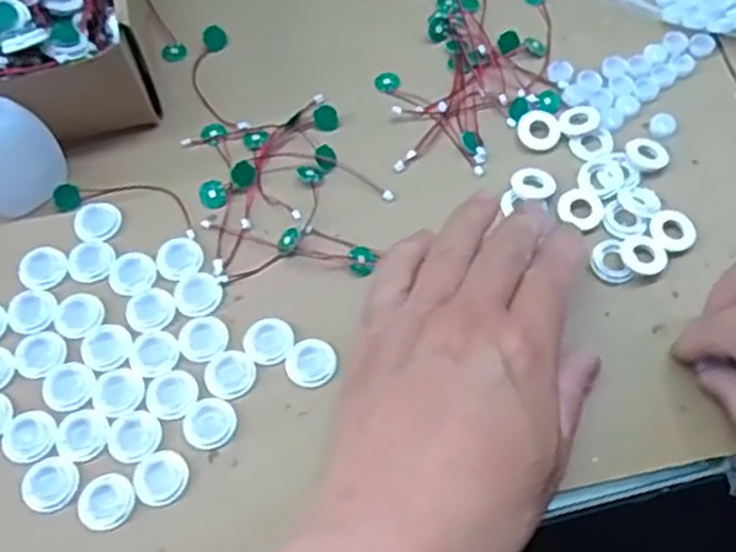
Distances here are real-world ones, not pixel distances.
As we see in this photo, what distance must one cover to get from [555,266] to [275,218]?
15.2cm

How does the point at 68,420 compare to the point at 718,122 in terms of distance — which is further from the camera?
the point at 718,122

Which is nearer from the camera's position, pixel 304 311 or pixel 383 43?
pixel 304 311

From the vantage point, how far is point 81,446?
365 millimetres

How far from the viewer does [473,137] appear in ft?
1.407

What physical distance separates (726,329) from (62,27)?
34.7 centimetres

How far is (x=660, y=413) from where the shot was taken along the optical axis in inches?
14.08

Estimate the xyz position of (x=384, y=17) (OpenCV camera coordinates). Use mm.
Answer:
(10, -158, 481)

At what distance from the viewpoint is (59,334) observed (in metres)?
0.391

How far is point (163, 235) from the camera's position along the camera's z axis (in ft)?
1.359

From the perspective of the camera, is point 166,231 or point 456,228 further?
point 166,231

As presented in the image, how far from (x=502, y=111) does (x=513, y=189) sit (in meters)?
0.054

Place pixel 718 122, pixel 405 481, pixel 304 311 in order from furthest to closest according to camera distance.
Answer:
pixel 718 122 > pixel 304 311 > pixel 405 481

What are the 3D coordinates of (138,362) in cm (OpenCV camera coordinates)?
(-10.7, 4.0, 38.2)

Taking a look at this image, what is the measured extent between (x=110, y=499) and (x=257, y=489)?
6.2cm

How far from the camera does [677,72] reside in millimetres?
441

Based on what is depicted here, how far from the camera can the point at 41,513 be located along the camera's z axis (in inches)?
13.83

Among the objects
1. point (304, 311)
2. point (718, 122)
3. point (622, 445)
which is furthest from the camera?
point (718, 122)

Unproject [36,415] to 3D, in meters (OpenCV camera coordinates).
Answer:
(-0.149, 0.063, 0.372)

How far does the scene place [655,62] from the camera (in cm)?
44.6

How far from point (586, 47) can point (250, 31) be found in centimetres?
20.3

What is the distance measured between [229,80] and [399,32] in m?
0.105

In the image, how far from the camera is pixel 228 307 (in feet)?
1.296
